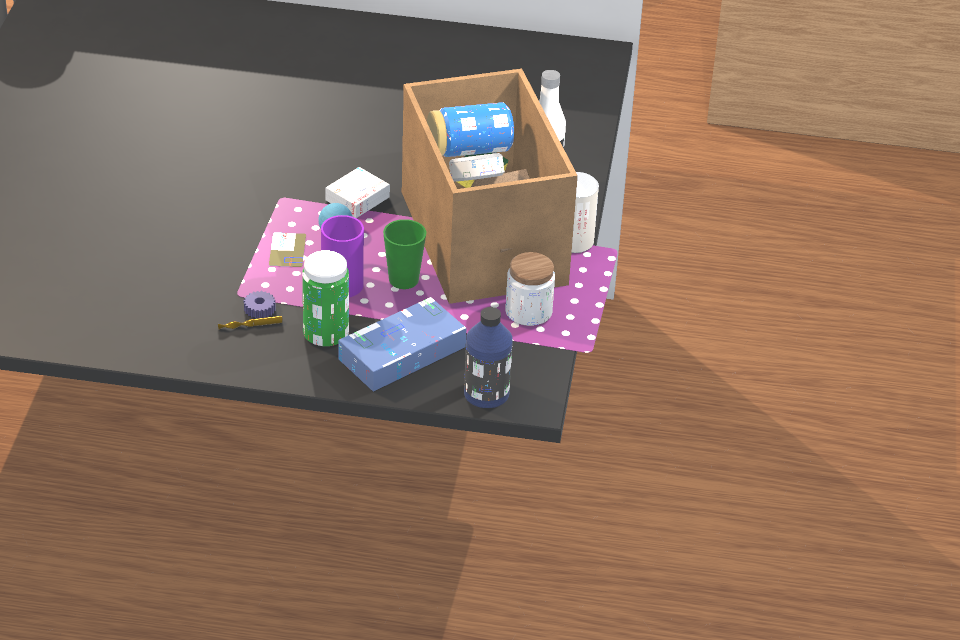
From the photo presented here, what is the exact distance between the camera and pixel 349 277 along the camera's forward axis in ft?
12.035

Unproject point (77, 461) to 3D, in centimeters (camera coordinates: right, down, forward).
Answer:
(-73.9, 26.0, 426.9)

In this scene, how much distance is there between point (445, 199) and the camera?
11.827 ft

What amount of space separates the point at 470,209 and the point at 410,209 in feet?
0.987

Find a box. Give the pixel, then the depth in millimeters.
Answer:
(358, 191), 3861 millimeters

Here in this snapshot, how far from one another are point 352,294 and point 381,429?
715 millimetres

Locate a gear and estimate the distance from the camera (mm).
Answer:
[259, 304], 3648 mm

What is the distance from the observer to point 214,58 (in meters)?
4.193

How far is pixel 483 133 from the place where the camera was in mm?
3734

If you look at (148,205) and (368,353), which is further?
(148,205)

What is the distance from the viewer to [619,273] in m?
4.746

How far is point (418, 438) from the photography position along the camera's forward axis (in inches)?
171.27

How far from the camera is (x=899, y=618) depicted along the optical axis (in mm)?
4048

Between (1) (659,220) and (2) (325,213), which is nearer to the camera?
(2) (325,213)

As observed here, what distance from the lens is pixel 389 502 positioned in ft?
13.841

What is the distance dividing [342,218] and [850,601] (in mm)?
1158

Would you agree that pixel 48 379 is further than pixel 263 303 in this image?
Yes

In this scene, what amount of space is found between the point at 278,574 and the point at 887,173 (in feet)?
5.732

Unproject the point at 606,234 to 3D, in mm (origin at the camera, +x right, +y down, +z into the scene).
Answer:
(249, -168, 4579)
